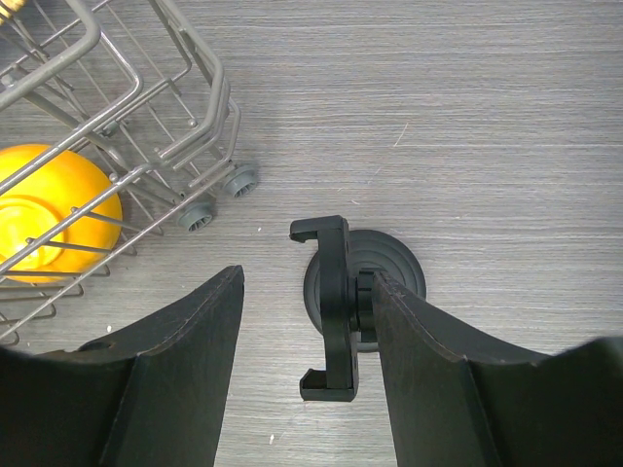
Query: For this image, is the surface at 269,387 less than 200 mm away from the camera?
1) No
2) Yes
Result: 1
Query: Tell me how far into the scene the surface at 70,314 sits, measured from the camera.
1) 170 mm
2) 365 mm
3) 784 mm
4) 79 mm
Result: 2
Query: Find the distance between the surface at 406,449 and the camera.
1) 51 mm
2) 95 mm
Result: 2
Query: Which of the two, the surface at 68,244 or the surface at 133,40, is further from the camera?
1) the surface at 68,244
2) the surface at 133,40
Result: 2
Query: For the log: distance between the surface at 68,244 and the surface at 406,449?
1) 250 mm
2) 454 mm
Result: 1
